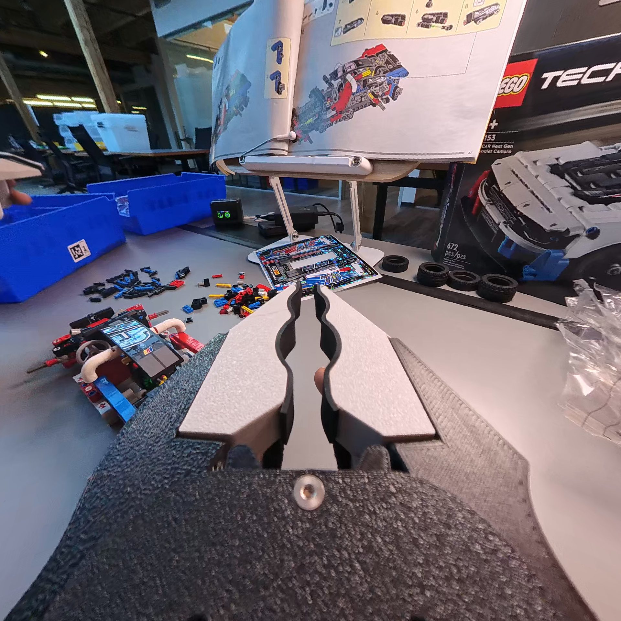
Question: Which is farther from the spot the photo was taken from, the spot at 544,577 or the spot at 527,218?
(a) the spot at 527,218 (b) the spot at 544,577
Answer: a

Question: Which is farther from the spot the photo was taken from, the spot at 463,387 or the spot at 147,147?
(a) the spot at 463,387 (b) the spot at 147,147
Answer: b

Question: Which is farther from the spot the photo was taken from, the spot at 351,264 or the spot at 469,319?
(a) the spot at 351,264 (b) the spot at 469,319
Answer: a

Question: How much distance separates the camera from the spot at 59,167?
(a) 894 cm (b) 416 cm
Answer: b

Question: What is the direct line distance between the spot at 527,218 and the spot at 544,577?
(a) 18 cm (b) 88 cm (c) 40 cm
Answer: c

